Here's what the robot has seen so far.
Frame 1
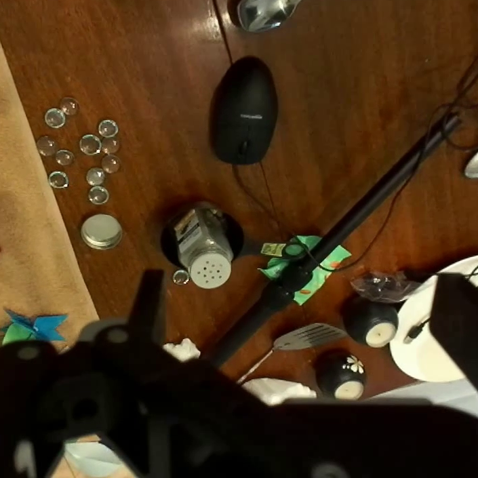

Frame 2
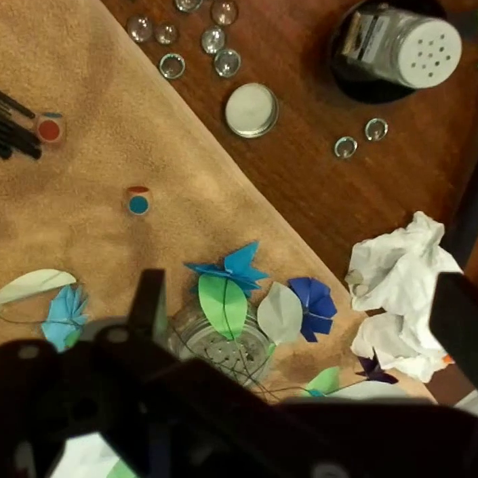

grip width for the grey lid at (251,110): 4.5 centimetres.
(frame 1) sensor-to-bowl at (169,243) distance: 54.3 centimetres.
